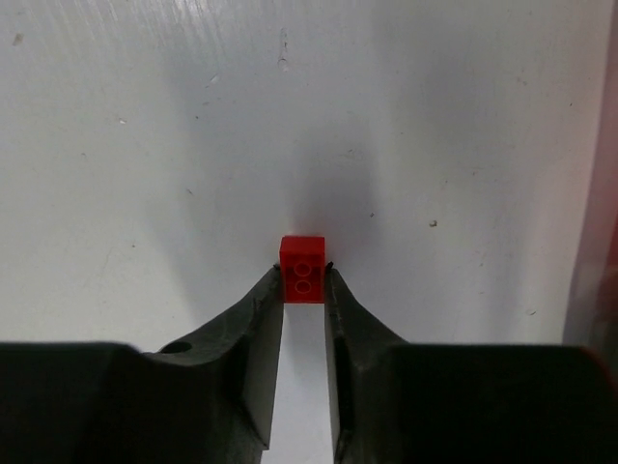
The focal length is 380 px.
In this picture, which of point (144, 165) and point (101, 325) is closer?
point (144, 165)

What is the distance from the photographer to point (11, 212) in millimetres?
137

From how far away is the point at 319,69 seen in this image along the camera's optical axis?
0.112 m

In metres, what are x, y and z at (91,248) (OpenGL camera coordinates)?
(-0.087, -0.007, -0.145)

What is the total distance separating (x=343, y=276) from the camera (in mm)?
150

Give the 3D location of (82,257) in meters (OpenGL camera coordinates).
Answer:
(-0.092, -0.011, -0.147)

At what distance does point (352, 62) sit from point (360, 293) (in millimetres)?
87

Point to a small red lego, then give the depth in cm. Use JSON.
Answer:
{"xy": [304, 264], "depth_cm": 13.7}

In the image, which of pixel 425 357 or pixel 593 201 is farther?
pixel 593 201

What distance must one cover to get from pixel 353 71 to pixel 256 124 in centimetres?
3.4

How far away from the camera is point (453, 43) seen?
107 millimetres

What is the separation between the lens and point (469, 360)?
0.109 ft

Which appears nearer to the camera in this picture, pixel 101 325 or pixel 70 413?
pixel 70 413

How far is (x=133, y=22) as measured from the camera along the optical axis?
0.106 metres

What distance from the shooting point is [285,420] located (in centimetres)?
19.8

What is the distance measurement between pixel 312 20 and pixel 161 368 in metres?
0.098

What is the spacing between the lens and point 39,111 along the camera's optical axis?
119mm
